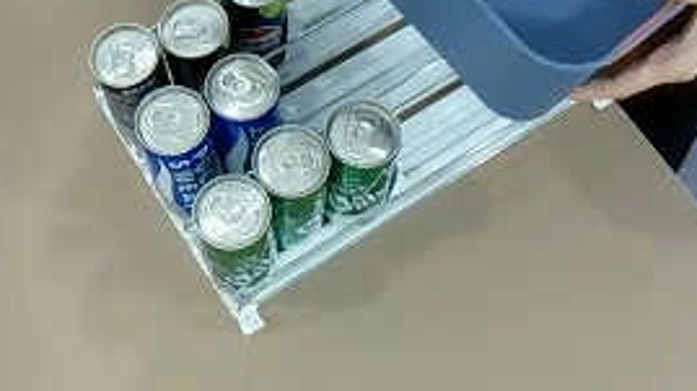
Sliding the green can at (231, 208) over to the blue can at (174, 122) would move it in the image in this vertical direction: up.
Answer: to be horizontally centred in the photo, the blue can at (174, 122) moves right.
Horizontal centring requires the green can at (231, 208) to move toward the right.
